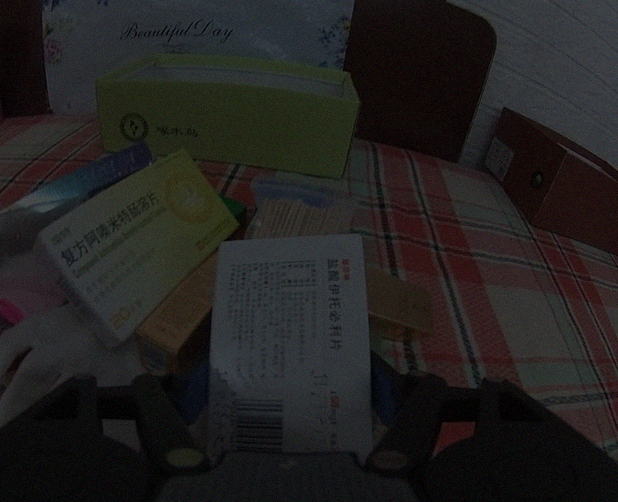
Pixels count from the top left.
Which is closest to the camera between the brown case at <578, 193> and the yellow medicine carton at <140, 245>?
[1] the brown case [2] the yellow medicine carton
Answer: [2]
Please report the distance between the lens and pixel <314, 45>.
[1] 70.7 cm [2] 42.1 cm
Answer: [2]
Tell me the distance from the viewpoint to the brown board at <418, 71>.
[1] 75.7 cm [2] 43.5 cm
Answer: [2]
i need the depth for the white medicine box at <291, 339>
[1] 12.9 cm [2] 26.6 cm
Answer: [1]
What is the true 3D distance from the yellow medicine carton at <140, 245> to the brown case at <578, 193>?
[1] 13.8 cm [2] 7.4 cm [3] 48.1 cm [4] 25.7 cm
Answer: [3]
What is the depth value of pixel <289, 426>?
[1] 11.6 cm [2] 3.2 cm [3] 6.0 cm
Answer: [1]
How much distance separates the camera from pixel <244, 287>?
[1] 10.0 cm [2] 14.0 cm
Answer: [2]
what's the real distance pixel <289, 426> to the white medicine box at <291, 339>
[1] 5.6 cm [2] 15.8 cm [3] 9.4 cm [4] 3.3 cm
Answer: [4]
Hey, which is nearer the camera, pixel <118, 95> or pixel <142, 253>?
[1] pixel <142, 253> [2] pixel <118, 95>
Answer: [1]
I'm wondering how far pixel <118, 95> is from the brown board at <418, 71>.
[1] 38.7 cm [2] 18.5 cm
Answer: [1]
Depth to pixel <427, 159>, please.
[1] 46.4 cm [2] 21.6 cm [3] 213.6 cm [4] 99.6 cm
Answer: [1]
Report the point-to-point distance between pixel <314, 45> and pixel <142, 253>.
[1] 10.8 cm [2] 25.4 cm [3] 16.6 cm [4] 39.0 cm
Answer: [4]
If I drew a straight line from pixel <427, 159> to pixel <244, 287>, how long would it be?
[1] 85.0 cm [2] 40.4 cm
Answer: [2]
